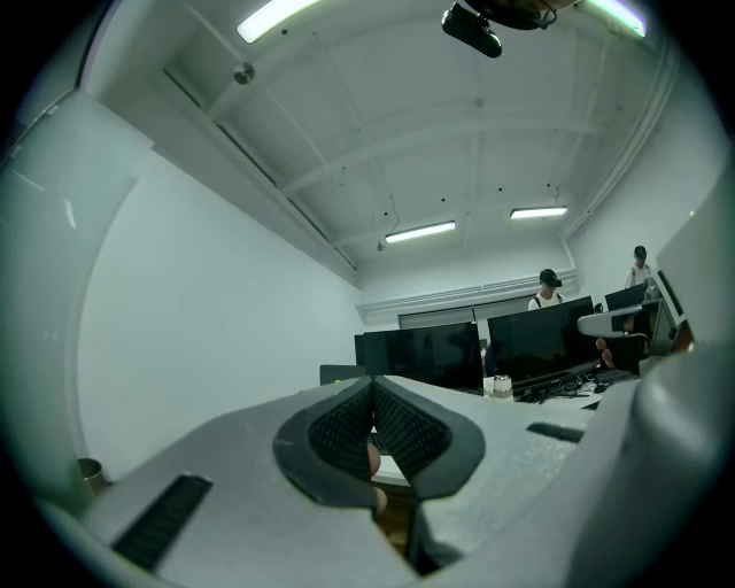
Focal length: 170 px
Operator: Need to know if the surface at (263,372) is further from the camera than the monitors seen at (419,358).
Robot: yes
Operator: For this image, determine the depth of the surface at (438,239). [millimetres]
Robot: 3837 mm from the camera.
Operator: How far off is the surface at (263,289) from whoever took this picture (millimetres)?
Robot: Roughly 1728 mm.
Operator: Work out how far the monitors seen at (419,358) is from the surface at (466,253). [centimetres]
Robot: Close to 378.3 cm.
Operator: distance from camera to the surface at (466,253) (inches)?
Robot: The surface at (466,253) sits about 147.1 in away.
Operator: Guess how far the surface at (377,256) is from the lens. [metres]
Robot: It's 4.527 m away.
